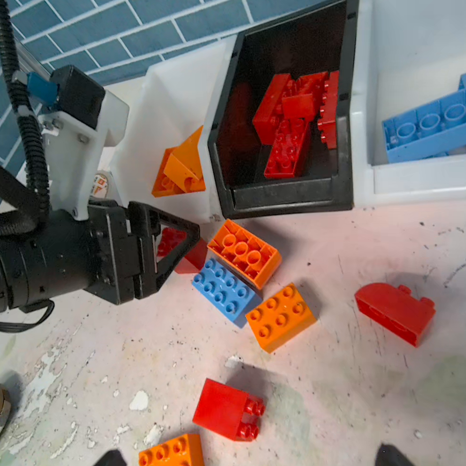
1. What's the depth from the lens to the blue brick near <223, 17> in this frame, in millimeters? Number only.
467
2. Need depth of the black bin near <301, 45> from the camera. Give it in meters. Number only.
0.325
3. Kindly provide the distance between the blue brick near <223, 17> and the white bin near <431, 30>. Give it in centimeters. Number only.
30.4
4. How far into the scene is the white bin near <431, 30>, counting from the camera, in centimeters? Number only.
29.1
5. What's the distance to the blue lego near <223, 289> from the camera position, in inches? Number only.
11.5
